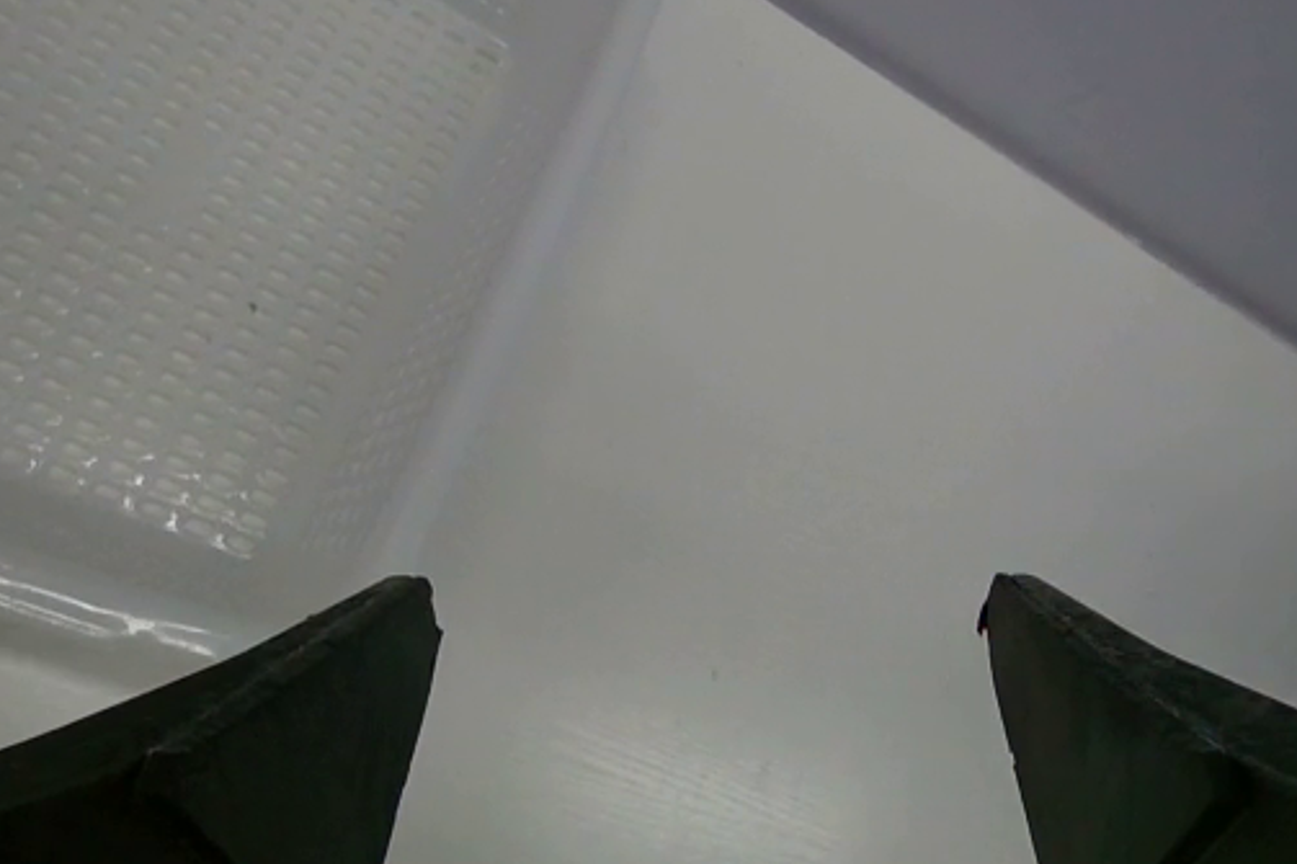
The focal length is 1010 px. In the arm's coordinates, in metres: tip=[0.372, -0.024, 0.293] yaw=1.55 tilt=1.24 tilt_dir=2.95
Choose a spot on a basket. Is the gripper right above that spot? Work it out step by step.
Basket: pixel (176, 238)
Spot straight below the gripper: (411, 727)
Gap right in the picture ≈ -0.109 m
Gap up in the picture ≈ 0.182 m
Picture right, in the arm's axes = (cos(yaw), sin(yaw)) = (cos(1.55), sin(1.55)) = (0.021, 1.000)
Picture up, in the arm's axes = (-sin(yaw), cos(yaw)) = (-1.000, 0.021)
Move = gap right × picture right + gap up × picture up = -0.109 × (0.021, 1.000) + 0.182 × (-1.000, 0.021) = (-0.184, -0.105) m
Target = tip + move = (0.372, -0.024) + (-0.184, -0.105) = (0.188, -0.129) m
Length of the move = √((-0.184)² + (-0.105)²) = 0.212 m
Lined up (within 0.02 m)? 0.212 ≥ 0.02, so no
